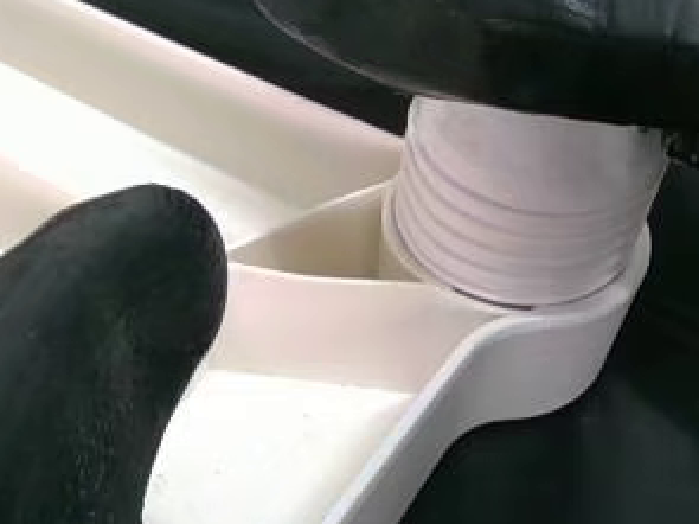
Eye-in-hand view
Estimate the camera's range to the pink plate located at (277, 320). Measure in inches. There isn't a pink plate in this view.
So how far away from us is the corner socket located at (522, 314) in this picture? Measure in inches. I'd estimate 7.2 in.
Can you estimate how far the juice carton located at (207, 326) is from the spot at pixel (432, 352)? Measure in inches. This image doesn't seem to have a juice carton in it.
